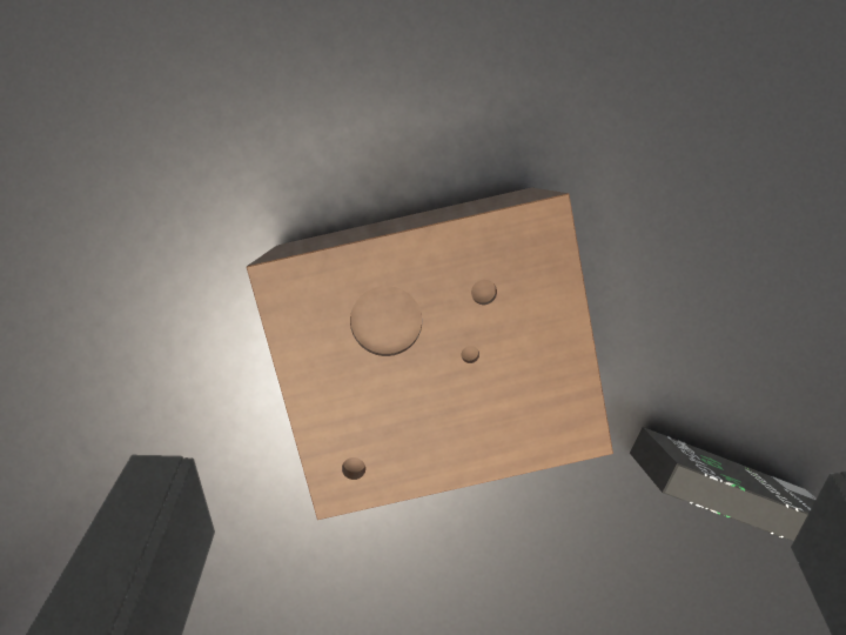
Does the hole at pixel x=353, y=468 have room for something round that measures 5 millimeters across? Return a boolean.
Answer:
true
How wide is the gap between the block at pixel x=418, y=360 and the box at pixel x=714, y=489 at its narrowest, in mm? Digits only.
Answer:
44
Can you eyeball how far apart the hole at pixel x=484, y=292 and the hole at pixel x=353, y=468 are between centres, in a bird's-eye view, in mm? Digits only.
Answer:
94
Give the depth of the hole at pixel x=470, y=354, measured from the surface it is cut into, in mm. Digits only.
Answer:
4
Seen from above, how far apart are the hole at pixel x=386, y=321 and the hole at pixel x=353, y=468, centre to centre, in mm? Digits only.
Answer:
66
